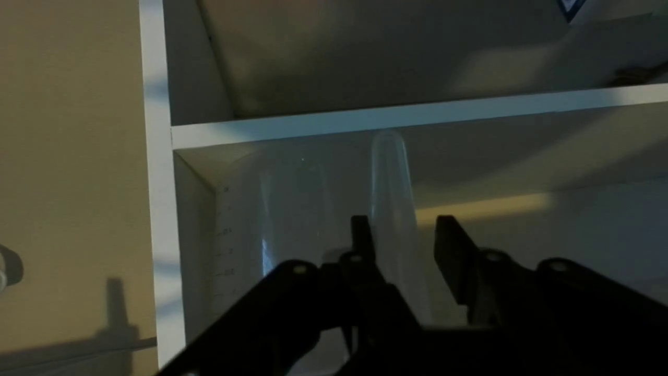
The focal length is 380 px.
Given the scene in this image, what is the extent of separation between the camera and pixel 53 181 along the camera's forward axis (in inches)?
22.66

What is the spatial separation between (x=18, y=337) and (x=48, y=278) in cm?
8.7

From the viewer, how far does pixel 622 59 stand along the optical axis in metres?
0.603

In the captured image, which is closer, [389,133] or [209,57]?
[389,133]

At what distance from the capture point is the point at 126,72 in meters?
0.613

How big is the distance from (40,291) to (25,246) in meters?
0.069

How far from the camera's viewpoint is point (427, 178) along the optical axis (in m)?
0.386

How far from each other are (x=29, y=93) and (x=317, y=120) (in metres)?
0.606

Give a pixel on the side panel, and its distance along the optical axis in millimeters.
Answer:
(163, 208), 197 millimeters

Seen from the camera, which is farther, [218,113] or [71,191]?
[71,191]

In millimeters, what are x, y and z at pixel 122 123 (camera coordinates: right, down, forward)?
(-335, -104, 599)

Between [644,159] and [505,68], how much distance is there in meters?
0.218

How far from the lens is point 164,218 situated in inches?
7.73

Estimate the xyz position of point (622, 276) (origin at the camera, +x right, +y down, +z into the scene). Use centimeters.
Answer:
(47.7, 14.4, 63.8)

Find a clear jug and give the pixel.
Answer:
(297, 208)

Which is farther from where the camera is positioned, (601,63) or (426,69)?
(601,63)

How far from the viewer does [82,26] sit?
2.032 ft

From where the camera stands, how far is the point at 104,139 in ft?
1.944

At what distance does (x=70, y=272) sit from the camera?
1.836 feet
